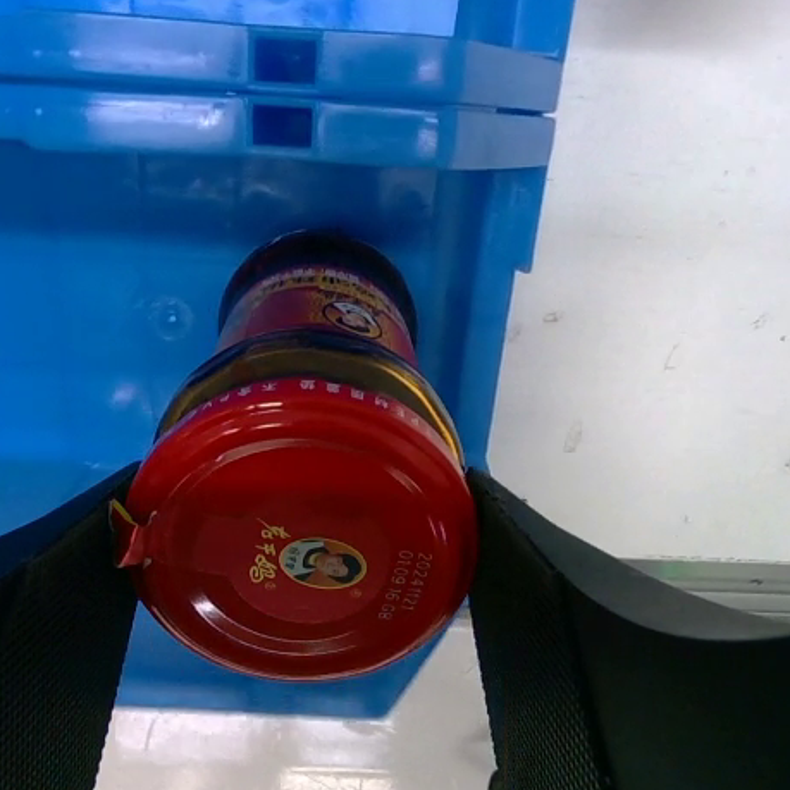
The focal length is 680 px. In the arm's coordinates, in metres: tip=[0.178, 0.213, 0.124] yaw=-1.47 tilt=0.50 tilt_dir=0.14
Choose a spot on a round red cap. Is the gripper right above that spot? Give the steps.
Round red cap: pixel (302, 532)
Spot straight below the gripper: (307, 482)
Gap right in the image: about 0.001 m
Gap up in the image: about 0.007 m (measured in the arm's xy plane; from this camera angle, the point appears below the landing spot)
Image right, in the arm's axes = (cos(yaw), sin(yaw)) = (cos(-1.47), sin(-1.47)) = (0.101, -0.995)
Image up, in the arm's axes = (-sin(yaw), cos(yaw)) = (0.995, 0.101)
Move = gap right * image right + gap up * image up = 0.001 * (0.101, -0.995) + 0.007 * (0.995, 0.101) = (0.007, 0.000) m
Goal = tip + move = (0.178, 0.213) + (0.007, 0.000) = (0.185, 0.213) m
Distance to move = sqrt(0.007^2 + 0.000^2) = 0.007 m
Lined up (within 0.02 m)? 0.007 < 0.02, so yes
